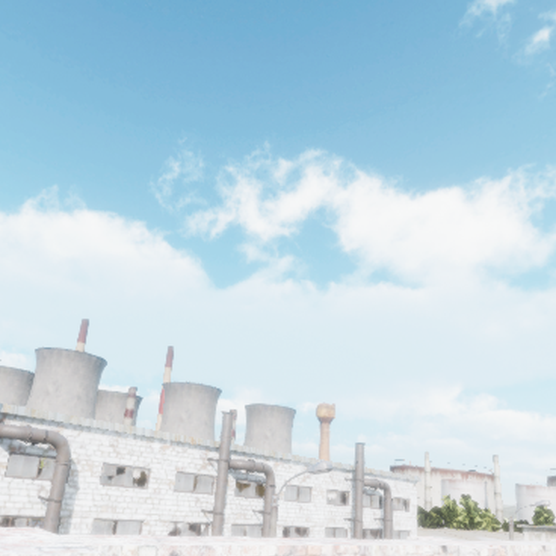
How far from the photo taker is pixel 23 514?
716 inches

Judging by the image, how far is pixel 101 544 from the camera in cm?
204

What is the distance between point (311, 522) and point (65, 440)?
1940cm

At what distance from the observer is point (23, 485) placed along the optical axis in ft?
60.7

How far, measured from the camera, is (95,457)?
21.3m

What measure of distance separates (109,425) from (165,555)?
72.1 feet

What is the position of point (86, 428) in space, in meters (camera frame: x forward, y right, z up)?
(21.29, -9.16, -7.32)

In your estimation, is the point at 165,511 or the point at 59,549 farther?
the point at 165,511

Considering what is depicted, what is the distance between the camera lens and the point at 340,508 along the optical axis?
34.3m

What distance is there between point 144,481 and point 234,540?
43.8m

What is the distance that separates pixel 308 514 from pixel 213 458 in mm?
9423

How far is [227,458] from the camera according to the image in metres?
25.8

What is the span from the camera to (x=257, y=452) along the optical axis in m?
29.0

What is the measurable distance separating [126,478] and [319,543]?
4242 centimetres

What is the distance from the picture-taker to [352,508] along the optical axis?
35.4m

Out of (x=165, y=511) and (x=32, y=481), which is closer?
(x=32, y=481)

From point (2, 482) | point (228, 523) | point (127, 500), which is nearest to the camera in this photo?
point (2, 482)

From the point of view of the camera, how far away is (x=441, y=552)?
4.36 metres

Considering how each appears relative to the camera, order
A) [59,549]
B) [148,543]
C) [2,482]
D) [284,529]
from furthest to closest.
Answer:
1. [284,529]
2. [2,482]
3. [148,543]
4. [59,549]

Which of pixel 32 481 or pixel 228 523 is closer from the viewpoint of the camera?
pixel 32 481

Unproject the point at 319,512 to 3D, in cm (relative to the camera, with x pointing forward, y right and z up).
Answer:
(3247, 270, -1649)

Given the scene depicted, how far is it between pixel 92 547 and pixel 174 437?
24.3 metres

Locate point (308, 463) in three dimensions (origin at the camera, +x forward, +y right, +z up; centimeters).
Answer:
(3250, 193, -1297)
